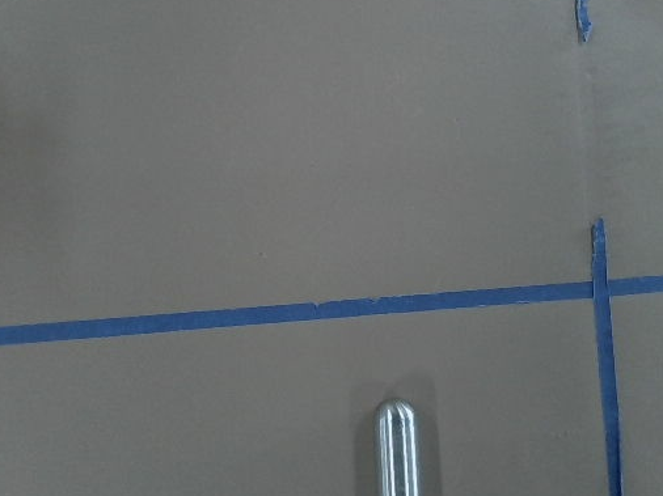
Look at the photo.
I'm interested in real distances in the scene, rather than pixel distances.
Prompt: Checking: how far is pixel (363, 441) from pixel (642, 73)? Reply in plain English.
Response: Around 10.7 inches, point to point.

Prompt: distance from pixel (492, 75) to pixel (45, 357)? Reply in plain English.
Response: Close to 11.6 inches.

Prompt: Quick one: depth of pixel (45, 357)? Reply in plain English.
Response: Around 13.3 inches.

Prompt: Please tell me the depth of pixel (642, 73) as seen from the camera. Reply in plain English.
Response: That's 14.0 inches.

